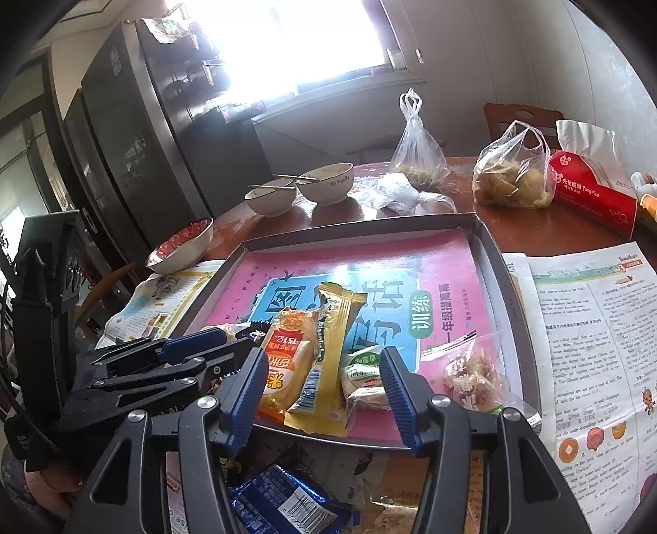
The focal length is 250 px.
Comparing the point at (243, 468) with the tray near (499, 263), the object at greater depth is the tray near (499, 263).
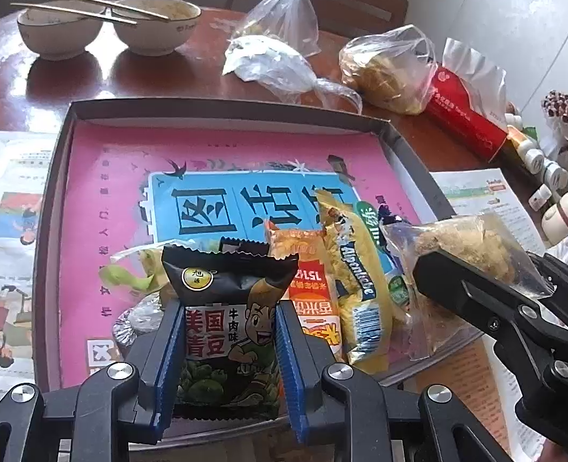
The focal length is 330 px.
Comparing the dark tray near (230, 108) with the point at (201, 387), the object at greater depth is the dark tray near (230, 108).
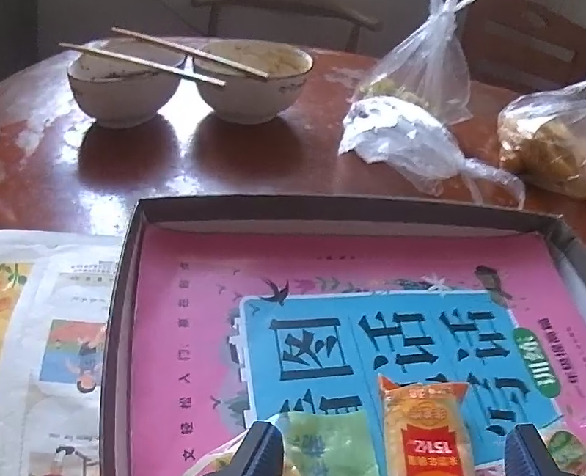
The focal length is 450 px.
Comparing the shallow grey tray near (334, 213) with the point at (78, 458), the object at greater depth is the shallow grey tray near (334, 213).
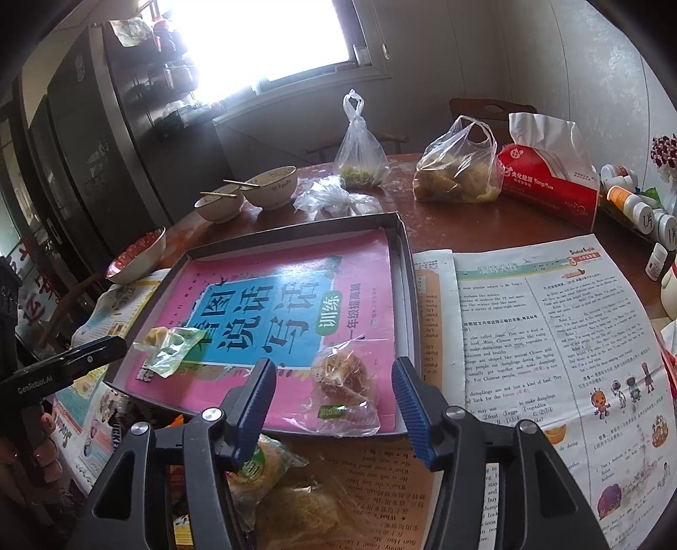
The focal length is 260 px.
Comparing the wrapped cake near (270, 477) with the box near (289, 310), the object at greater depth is the box.
